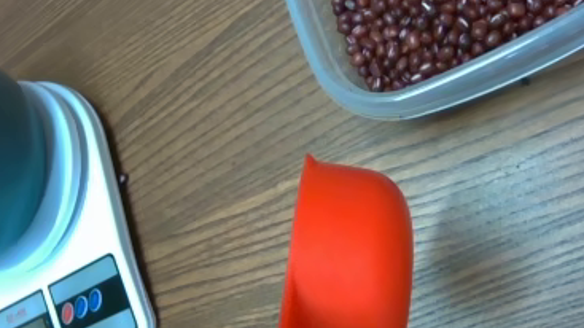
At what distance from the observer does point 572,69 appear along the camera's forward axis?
250mm

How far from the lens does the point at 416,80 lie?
0.775ft

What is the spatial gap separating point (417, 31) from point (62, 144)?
0.803ft

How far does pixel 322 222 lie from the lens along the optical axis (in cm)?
11.6

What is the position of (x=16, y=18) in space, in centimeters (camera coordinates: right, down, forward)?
(-24.4, -12.8, 46.6)

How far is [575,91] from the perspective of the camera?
0.813ft

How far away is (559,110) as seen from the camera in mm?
250

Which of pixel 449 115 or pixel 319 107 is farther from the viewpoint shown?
pixel 319 107

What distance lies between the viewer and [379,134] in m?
0.29

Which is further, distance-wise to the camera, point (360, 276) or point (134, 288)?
point (134, 288)

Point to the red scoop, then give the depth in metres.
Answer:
(344, 274), 0.113 metres

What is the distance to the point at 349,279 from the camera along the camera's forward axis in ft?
0.37

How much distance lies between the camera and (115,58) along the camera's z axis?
0.40 metres

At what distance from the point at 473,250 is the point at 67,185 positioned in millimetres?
259

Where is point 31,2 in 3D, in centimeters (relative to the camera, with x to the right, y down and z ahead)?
(-22.7, -14.0, 45.9)

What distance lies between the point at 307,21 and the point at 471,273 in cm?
14.5

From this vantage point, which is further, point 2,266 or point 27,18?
point 27,18
